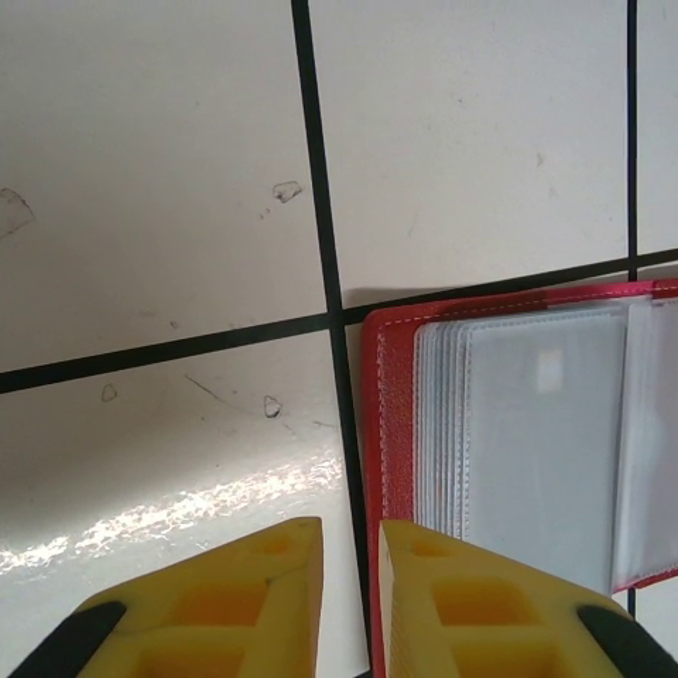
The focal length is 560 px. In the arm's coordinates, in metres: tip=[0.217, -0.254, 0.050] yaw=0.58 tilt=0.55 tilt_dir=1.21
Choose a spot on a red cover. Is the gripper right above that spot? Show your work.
Red cover: pixel (389, 332)
Going straight down, the gripper lands at: (271, 464)
Error right in the image ~ 0.026 m
Error up in the image ~ 0.031 m
Image right, in the arm's axes = (cos(yaw), sin(yaw)) = (cos(0.58), sin(0.58)) = (0.836, 0.548)
Image up, in the arm's axes = (-sin(yaw), cos(yaw)) = (-0.548, 0.836)
Move = error right * image right + error up * image up = 0.026 * (0.836, 0.548) + 0.031 * (-0.548, 0.836) = (0.005, 0.040) m
Goal = tip + move = (0.217, -0.254) + (0.005, 0.040) = (0.222, -0.214) m
Length of the move = sqrt(0.005**2 + 0.040**2) = 0.040 m
Lined up (within 0.02 m)? 0.040 >= 0.02, so no
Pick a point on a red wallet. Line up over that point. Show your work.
Red wallet: pixel (639, 384)
Going straight down, the gripper lands at: (271, 464)
Error right in the image ~ 0.113 m
Error up in the image ~ 0.010 m
Image right, in the arm's axes = (cos(yaw), sin(yaw)) = (cos(0.58), sin(0.58)) = (0.836, 0.548)
Image up, in the arm's axes = (-sin(yaw), cos(yaw)) = (-0.548, 0.836)
Move = error right * image right + error up * image up = 0.113 * (0.836, 0.548) + 0.010 * (-0.548, 0.836) = (0.089, 0.070) m
Goal = tip + move = (0.217, -0.254) + (0.089, 0.070) = (0.306, -0.184) m
Length of the move = sqrt(0.089**2 + 0.070**2) = 0.113 m
Already lined up (within 0.02 m)? 0.113 >= 0.02, so no
